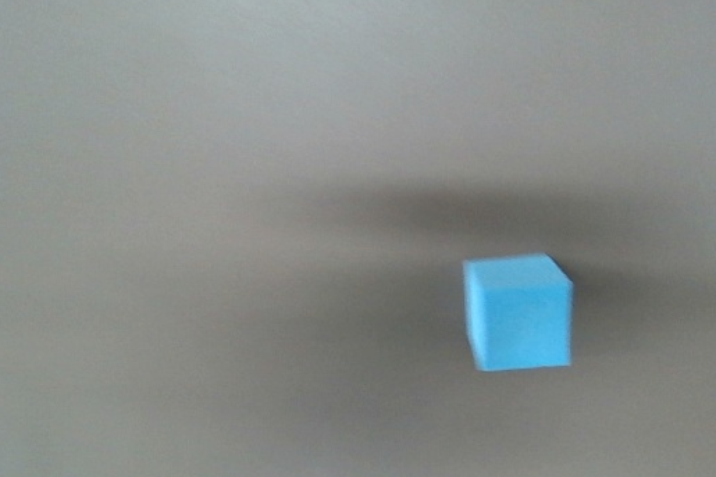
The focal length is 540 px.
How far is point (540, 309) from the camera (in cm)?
34.0
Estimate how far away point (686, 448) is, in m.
0.446
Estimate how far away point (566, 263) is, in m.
0.391
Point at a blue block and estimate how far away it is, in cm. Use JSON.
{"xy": [517, 313], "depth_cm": 34.1}
